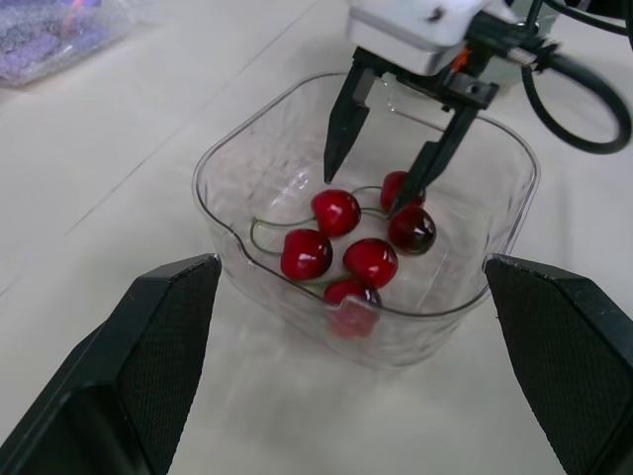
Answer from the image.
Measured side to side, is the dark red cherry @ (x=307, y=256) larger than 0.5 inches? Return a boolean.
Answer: true
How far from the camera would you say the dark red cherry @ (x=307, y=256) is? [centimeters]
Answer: About 23.4 centimeters.
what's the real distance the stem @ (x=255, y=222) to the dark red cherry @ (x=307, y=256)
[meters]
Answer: roughly 0.050 meters
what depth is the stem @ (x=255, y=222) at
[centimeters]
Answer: 26.3 centimeters, roughly.
